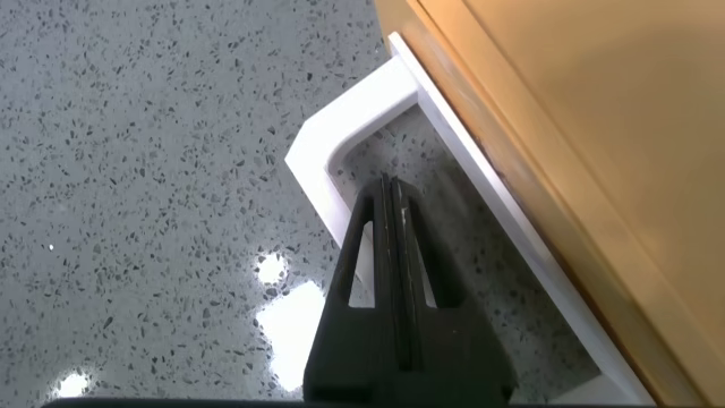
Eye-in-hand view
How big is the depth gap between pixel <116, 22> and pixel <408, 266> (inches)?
around 4.1 inches
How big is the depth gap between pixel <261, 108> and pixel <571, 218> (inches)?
around 3.7 inches
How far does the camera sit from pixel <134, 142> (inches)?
around 7.5 inches
